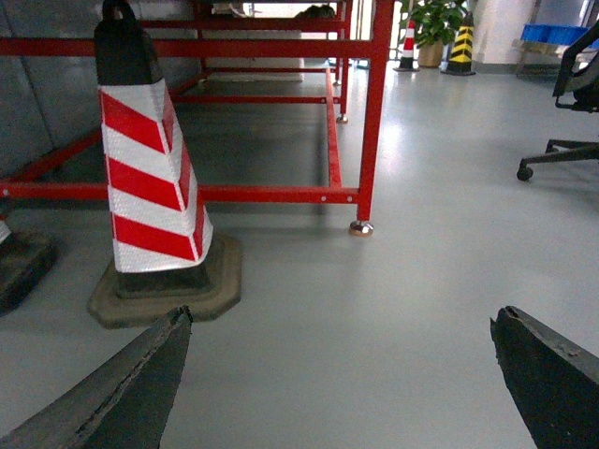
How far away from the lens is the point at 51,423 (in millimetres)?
64

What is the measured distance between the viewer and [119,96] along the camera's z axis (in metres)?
0.74

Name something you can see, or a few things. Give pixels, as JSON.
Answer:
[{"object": "potted plant", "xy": [430, 24]}]

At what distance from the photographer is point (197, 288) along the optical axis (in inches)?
36.75

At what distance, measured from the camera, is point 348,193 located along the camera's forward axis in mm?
1171

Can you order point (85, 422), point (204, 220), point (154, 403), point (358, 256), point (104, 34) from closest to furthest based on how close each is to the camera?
point (85, 422), point (154, 403), point (104, 34), point (204, 220), point (358, 256)

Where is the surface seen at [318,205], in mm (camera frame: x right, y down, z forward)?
(52, -107, 1414)

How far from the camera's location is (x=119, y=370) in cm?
7.6

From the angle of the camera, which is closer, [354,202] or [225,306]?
[225,306]

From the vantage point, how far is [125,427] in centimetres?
7.4

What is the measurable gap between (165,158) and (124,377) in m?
0.79

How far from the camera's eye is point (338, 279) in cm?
103.1

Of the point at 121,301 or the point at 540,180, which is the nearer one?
the point at 121,301

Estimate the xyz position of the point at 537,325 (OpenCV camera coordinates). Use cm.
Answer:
(5.3, 2.1, 8.4)

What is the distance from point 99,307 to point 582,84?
1.76 meters

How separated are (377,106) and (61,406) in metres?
1.05

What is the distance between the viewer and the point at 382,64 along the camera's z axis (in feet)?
3.14

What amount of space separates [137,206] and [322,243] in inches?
22.14
